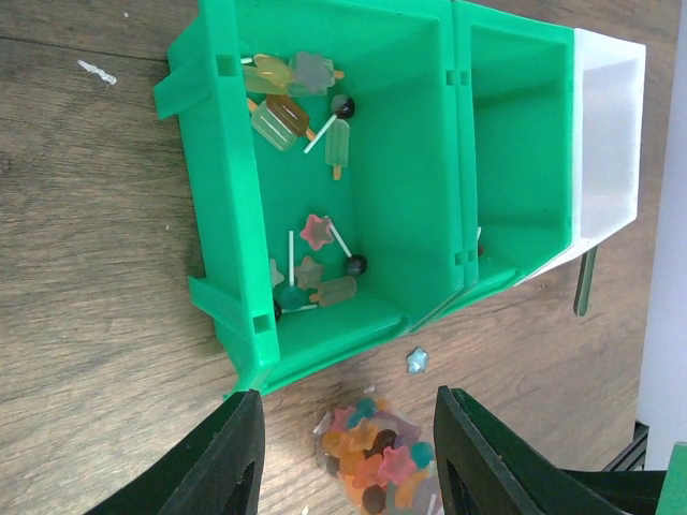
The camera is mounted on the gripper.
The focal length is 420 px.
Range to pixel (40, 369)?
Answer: 18.0 centimeters
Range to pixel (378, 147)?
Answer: 24.2 centimeters
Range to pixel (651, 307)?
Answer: 69.1 centimeters
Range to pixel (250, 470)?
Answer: 8.4 centimeters
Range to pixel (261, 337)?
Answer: 15.6 centimeters
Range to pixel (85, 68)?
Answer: 17.7 centimeters
